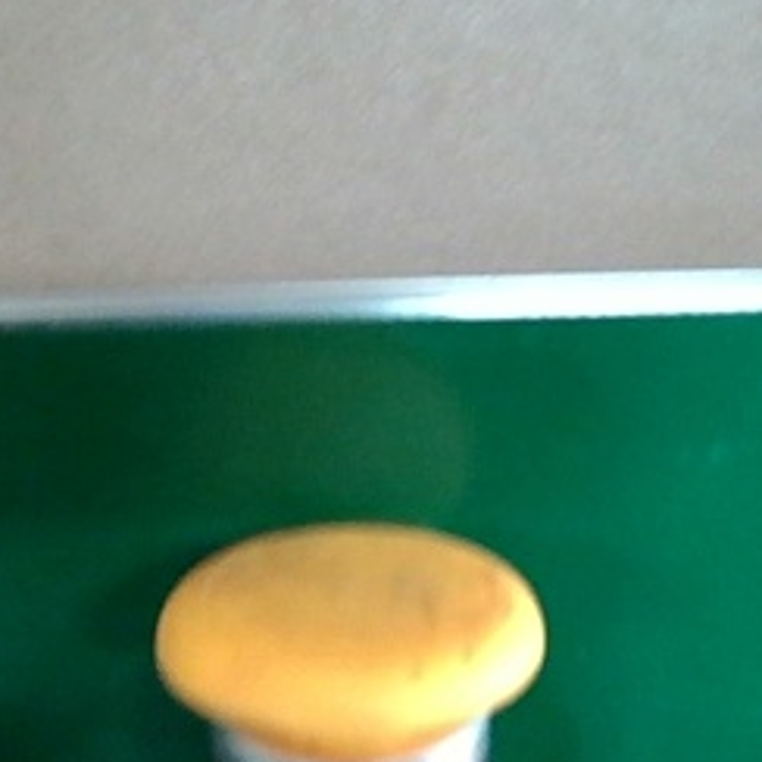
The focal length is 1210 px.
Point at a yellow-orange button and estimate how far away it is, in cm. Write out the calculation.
Position in the image: (332, 641)
Edges: (157, 646), (544, 646)
Size in the image = 544 - 157 = 387 px
Actual size ≈ 4.1 cm
Distance = focal length × actual size / size in the image = 1210 × 4.1 / 387 = 12.8 cm
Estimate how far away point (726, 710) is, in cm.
15.2
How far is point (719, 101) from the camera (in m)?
0.203
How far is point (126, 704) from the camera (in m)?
0.141
